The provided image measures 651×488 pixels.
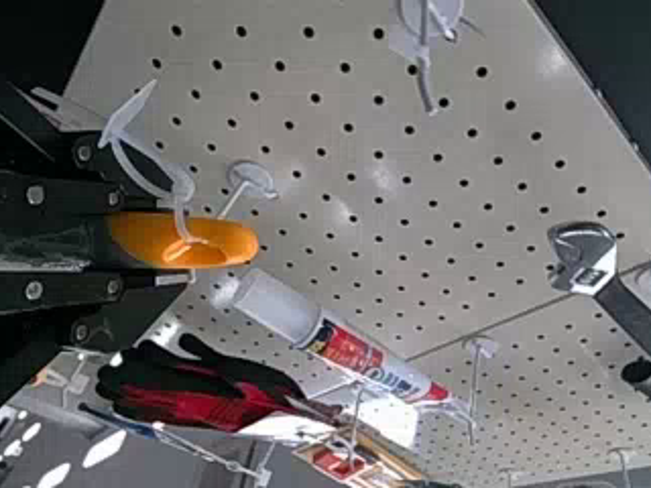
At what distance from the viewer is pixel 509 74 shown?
0.250 metres

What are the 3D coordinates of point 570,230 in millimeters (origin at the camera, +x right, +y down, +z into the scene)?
(124, -7, 212)

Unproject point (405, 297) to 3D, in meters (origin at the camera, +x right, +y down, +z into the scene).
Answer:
(0.077, 0.051, 0.413)

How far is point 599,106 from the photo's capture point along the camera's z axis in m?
0.252

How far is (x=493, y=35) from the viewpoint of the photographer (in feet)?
0.780

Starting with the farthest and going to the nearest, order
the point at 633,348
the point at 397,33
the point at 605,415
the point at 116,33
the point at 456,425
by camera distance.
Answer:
1. the point at 456,425
2. the point at 605,415
3. the point at 633,348
4. the point at 116,33
5. the point at 397,33

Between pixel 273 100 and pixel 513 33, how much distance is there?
15.2cm

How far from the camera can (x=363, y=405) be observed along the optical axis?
0.593 metres

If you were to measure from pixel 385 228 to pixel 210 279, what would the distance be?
0.194m

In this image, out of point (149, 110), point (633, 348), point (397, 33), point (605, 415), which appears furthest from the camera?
point (605, 415)

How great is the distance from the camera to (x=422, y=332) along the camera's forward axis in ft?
1.472

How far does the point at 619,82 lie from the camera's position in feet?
0.820

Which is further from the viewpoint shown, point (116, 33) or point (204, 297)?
point (204, 297)

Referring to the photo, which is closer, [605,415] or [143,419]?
[143,419]

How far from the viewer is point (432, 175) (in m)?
0.311

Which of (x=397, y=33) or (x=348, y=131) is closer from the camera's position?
(x=397, y=33)

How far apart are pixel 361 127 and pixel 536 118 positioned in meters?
0.112

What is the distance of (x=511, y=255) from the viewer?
350mm

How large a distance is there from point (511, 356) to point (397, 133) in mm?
291

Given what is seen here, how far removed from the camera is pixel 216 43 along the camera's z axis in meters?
0.275

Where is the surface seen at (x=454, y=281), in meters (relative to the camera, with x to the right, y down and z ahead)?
(0.116, 0.034, 0.385)

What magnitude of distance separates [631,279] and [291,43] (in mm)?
321

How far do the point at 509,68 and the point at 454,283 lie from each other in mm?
197
